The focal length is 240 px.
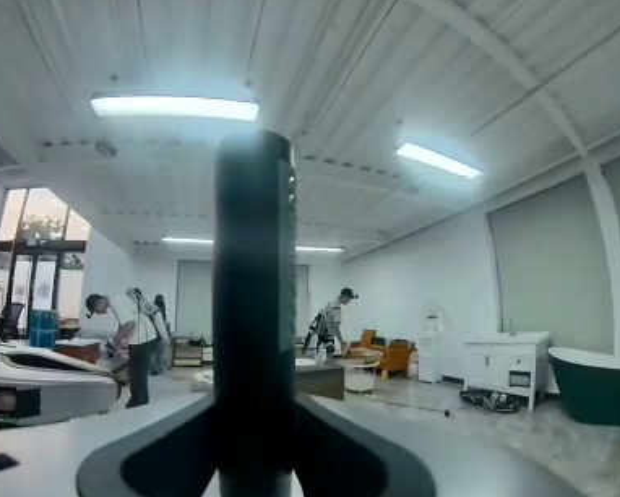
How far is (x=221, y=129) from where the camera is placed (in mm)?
2060

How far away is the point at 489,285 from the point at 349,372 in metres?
2.490

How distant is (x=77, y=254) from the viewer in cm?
448.8

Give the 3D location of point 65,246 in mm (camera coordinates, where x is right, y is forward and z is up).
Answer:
(-6057, 4320, 228)

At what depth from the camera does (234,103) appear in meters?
1.459

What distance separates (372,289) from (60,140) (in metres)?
5.782

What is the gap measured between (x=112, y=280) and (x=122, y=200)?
279.1cm

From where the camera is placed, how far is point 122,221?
3.592 metres

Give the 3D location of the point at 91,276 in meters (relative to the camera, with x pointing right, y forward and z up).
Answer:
(-5.040, 4.290, -0.561)

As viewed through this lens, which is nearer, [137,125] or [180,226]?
[137,125]

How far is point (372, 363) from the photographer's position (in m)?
3.411

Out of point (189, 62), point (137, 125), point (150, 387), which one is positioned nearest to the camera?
point (189, 62)

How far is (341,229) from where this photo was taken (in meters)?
4.795

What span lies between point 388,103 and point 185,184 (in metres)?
2.441

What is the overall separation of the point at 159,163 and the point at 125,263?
13.336ft

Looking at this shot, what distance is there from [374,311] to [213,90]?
4.969 m

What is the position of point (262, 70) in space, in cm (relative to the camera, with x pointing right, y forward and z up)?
(-29.5, 155.3, 128.5)

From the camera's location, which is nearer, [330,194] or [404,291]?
[330,194]

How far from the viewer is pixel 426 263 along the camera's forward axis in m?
4.222

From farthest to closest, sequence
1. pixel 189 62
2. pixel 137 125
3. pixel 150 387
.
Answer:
pixel 150 387 > pixel 137 125 > pixel 189 62

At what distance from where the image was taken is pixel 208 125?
199.1 cm

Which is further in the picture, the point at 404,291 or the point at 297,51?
the point at 404,291

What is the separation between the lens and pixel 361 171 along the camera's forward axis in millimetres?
2908
